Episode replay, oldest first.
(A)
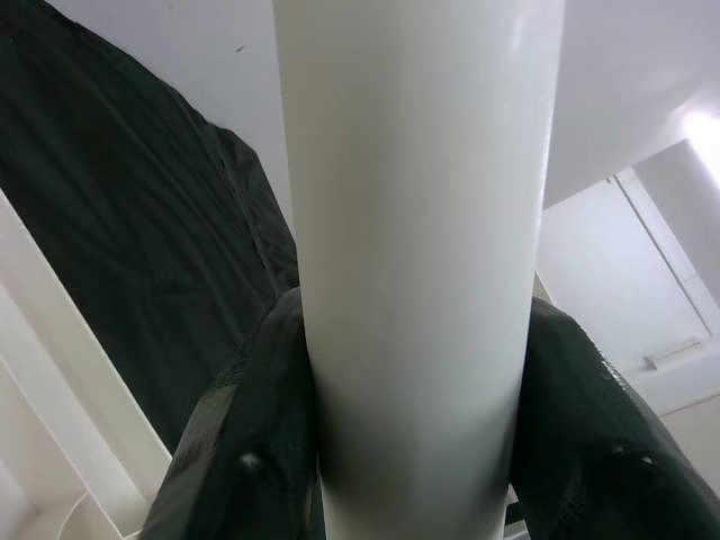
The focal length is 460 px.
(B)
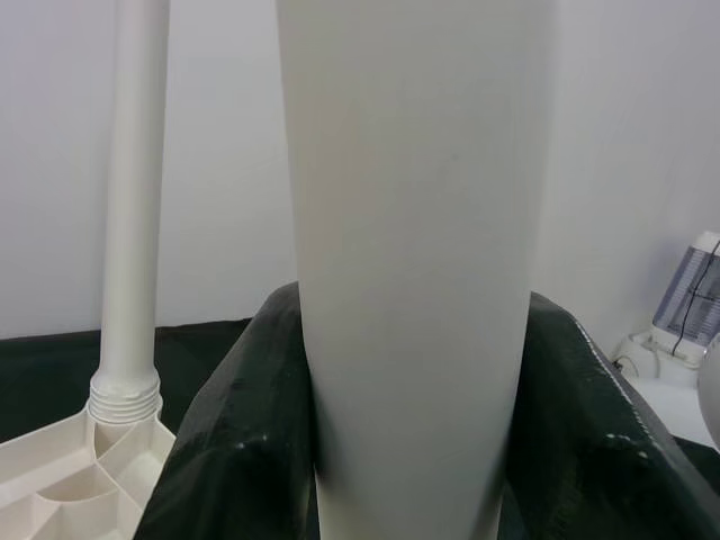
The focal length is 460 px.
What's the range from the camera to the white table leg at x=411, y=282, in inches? Roughly 2.2 inches.
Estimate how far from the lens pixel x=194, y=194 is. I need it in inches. About 18.7 inches from the camera.
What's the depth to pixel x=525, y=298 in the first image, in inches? It's about 2.5 inches away.
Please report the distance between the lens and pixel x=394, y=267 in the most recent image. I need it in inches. It's about 2.2 inches away.
